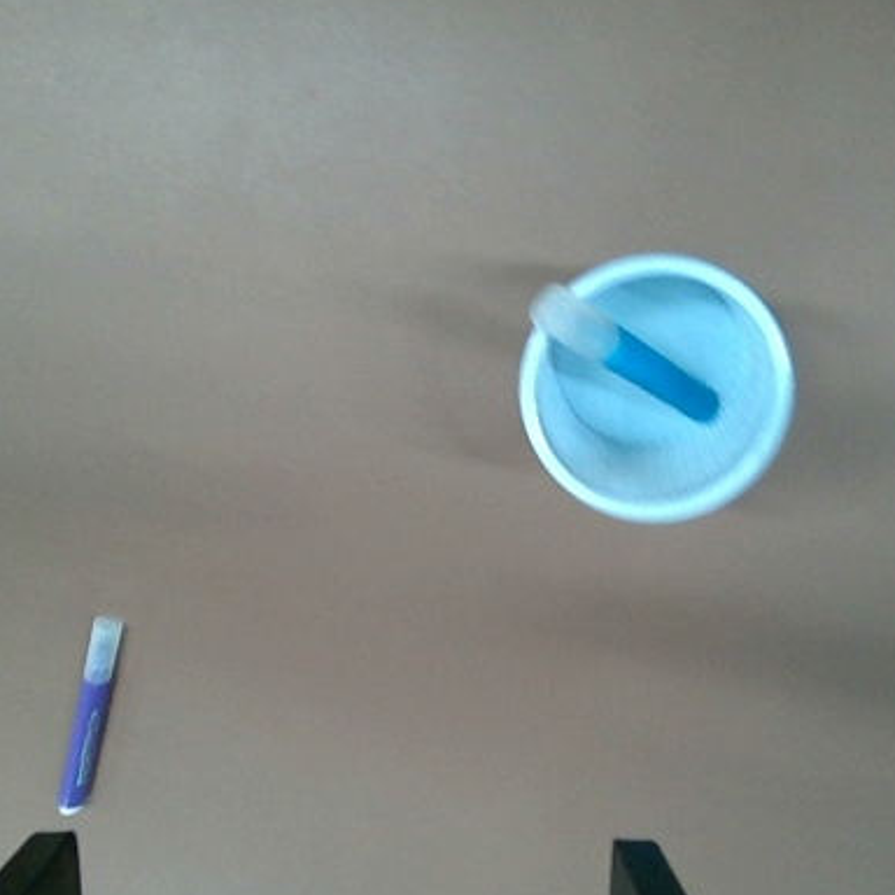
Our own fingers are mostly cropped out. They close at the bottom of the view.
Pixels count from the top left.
[request] left shift needed to align gripper with the purple marker located at (x=87, y=714)? Answer yes or no.
[reply] yes
[request] How far are the fingers' ends from the pale blue cup located at (x=740, y=448)?
[reply] 228 millimetres
[request] Is the blue marker located at (x=653, y=374) found on the right side of the jaws from the camera's view? Answer yes or no.
[reply] yes
[request] How deep is the blue marker located at (x=653, y=374) relative to the fingertips, in the gripper's pointing direction?
[reply] 172 millimetres
[request] From the tips of the fingers, how far forward along the approach axis is the purple marker located at (x=87, y=714)?
[reply] 340 millimetres
